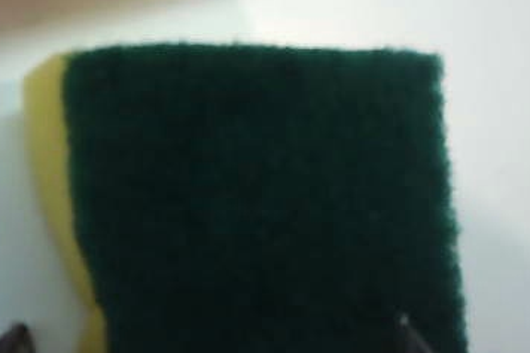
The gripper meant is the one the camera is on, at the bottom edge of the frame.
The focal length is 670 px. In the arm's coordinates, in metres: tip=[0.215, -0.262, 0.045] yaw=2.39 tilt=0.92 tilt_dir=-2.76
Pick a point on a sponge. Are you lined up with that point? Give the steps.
Sponge: pixel (253, 228)
Going straight down, the gripper lands at: (208, 351)
Offset right in the image ≈ 0.003 m
Offset up in the image ≈ 0.017 m
Image right, in the arm's axes = (cos(yaw), sin(yaw)) = (cos(2.39), sin(2.39)) = (-0.731, 0.683)
Image up, in the arm's axes = (-sin(yaw), cos(yaw)) = (-0.683, -0.731)
Move = offset right · image right + offset up · image up = 0.003 · (-0.731, 0.683) + 0.017 · (-0.683, -0.731) = (-0.014, -0.010) m
Target = tip + move = (0.215, -0.262) + (-0.014, -0.010) = (0.201, -0.272) m
Length of the move = √((-0.014)² + (-0.010)²) = 0.017 m
Lined up (within 0.02 m)? 0.017 < 0.02, so yes
